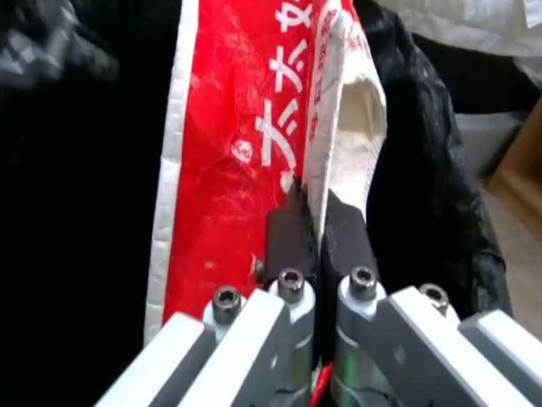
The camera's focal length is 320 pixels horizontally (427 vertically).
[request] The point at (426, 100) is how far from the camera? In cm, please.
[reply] roughly 16.3 centimeters
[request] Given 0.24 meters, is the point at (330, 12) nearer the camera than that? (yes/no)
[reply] yes
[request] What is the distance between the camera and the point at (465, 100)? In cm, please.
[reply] roughly 87.5 centimeters
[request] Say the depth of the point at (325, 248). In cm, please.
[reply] roughly 10.8 centimeters
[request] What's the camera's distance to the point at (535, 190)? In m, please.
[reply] roughly 1.010 meters
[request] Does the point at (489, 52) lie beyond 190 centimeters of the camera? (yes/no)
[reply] no
